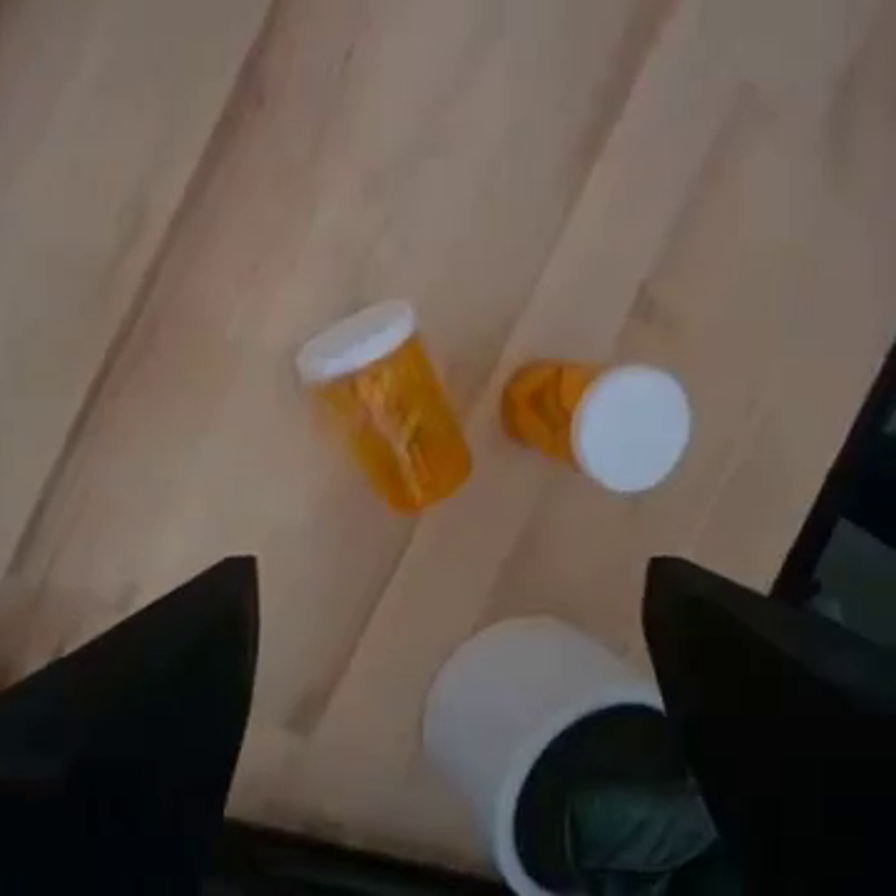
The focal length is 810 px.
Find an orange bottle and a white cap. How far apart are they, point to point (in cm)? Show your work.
Orange bottle: at (369, 374), depth ≈ 27.2 cm
White cap: at (635, 414), depth ≈ 28.1 cm
Offset across the image ≈ 9.4 cm
Depth offset = 28.1 - 27.2 = 0.9 cm
Total distance = sqrt(offset across the image^2 + depth offset^2) = sqrt(9.4^2 + 0.9^2) = 9.4 cm
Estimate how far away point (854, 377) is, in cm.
40.2
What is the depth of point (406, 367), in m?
0.276
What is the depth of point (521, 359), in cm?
33.7
